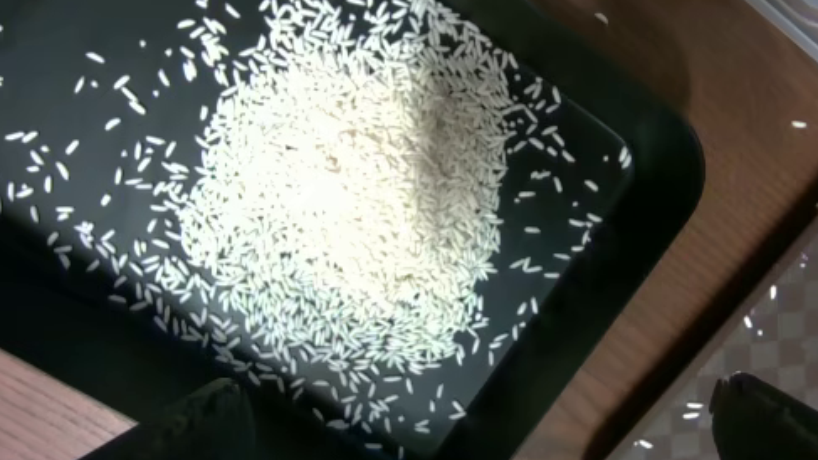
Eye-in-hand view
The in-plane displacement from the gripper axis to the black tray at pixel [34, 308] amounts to 15.9 cm left and 4.3 cm down.
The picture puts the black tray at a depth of 19.3 cm.
